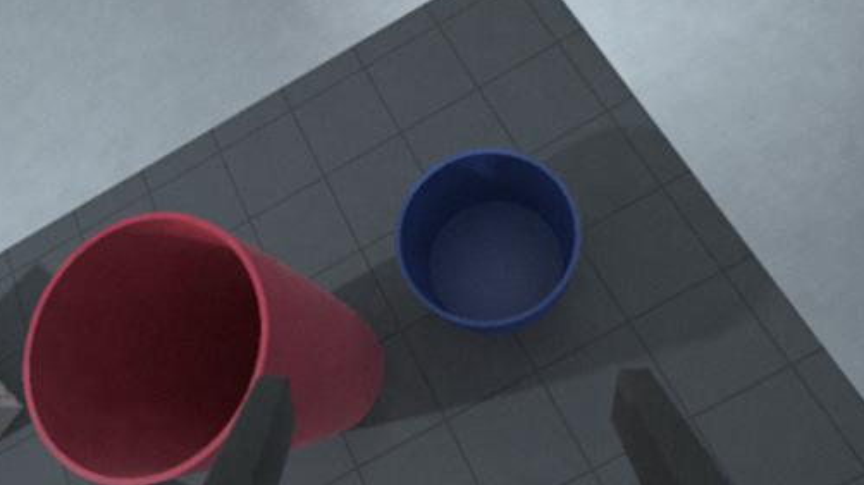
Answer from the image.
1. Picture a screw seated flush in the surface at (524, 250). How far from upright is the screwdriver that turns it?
approximately 0°
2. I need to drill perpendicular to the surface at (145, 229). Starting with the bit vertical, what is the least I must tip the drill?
approximately 89°
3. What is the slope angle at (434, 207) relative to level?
approximately 86°
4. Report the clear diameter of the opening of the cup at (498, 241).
approximately 80 millimetres
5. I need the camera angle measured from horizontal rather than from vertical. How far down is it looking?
approximately 71°
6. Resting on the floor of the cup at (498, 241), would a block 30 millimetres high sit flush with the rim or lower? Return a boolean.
true
